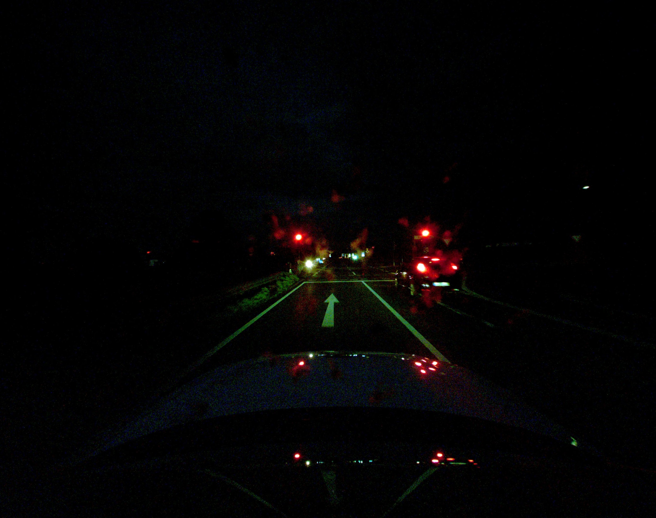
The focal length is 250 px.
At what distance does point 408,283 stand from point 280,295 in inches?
198

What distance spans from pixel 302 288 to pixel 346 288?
7.00 ft

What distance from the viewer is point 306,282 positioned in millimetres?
14762

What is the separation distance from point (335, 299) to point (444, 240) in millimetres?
15551

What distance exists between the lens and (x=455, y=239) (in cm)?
2045

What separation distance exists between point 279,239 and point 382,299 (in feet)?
132

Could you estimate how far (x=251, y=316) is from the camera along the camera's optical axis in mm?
6382

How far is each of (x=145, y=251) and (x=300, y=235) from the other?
1405 centimetres

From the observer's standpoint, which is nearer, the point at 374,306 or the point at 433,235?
the point at 374,306

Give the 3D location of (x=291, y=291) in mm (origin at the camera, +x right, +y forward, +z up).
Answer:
(-1810, 10827, -1486)

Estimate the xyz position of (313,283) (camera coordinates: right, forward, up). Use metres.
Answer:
(-1.09, 13.98, -1.49)

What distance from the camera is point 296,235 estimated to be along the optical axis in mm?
20984

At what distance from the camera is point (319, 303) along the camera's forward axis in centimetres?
794

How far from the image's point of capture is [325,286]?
1268 centimetres

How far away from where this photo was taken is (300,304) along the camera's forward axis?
776 cm

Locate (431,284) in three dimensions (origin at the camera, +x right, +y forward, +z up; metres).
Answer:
(3.28, 8.15, -0.89)

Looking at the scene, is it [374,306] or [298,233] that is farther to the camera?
[298,233]

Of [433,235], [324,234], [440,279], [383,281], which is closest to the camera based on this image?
[440,279]

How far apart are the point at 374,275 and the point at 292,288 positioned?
970 centimetres

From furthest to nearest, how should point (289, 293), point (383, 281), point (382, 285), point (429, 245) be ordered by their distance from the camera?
point (429, 245) → point (383, 281) → point (382, 285) → point (289, 293)

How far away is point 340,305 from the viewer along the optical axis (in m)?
7.61

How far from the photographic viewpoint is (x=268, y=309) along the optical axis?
7.14m

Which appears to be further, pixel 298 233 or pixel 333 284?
pixel 298 233
